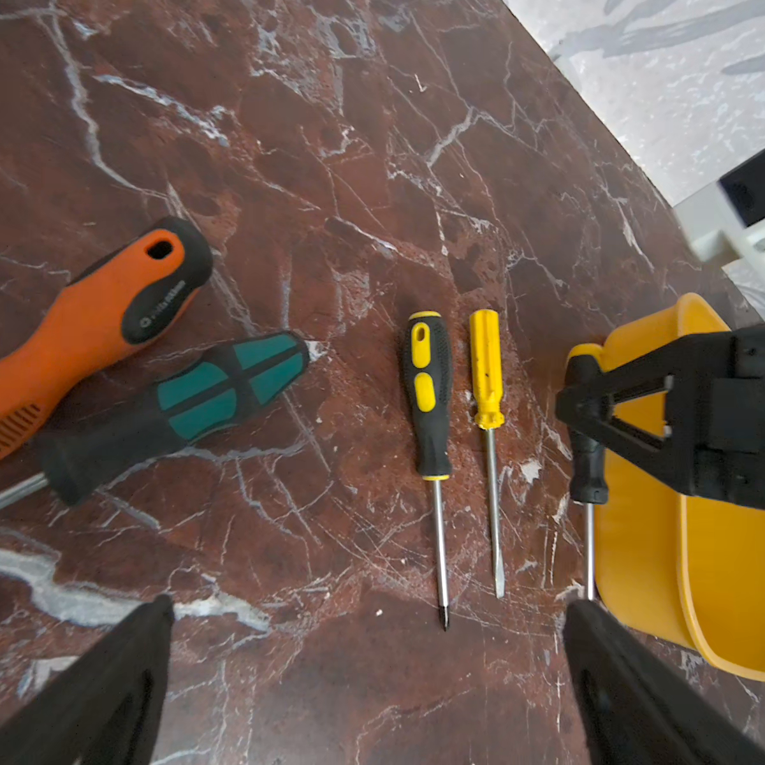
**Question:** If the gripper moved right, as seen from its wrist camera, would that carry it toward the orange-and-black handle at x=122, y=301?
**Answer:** No

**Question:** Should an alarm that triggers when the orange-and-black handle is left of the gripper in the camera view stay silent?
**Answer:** No

